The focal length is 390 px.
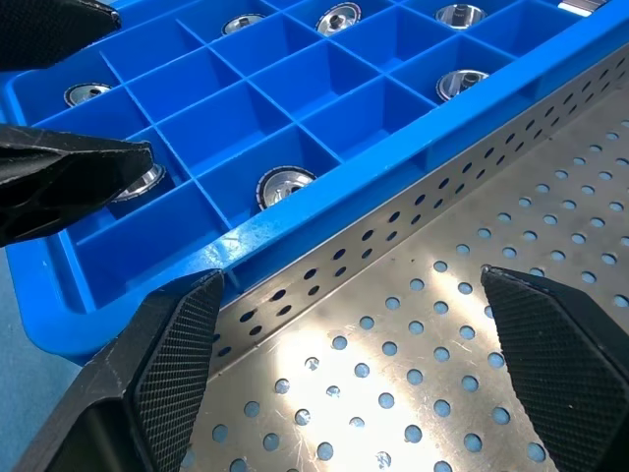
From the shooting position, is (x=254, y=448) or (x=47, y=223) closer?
(x=47, y=223)

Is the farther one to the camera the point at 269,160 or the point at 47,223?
the point at 269,160

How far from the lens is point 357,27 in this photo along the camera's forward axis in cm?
26.4

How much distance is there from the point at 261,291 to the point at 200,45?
203 mm

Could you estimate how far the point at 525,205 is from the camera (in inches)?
9.08

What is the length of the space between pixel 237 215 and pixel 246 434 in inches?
4.44

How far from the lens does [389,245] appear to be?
0.213 meters

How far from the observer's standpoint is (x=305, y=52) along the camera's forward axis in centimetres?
25.0

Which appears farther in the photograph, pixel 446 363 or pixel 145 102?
pixel 145 102

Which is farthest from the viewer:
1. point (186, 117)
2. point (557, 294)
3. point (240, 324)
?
point (186, 117)

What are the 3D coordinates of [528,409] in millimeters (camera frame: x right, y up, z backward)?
(46, -37, -80)

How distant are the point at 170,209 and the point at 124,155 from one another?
10.1 cm

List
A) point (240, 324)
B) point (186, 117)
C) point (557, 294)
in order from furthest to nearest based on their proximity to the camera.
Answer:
point (186, 117), point (240, 324), point (557, 294)

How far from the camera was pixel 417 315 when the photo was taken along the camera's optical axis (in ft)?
0.645

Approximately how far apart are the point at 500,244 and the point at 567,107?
4.11 inches

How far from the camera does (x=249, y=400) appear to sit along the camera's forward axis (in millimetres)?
182

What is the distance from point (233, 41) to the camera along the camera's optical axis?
0.880 ft

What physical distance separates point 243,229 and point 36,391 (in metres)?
0.141

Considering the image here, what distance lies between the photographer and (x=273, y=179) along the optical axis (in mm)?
195

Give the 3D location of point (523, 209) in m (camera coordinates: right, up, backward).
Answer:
(0.127, 0.014, -0.228)

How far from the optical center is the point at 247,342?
0.611 feet

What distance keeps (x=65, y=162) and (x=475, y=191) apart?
0.220 m

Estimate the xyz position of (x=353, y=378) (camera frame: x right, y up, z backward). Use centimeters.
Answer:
(2.2, -6.8, -18.4)
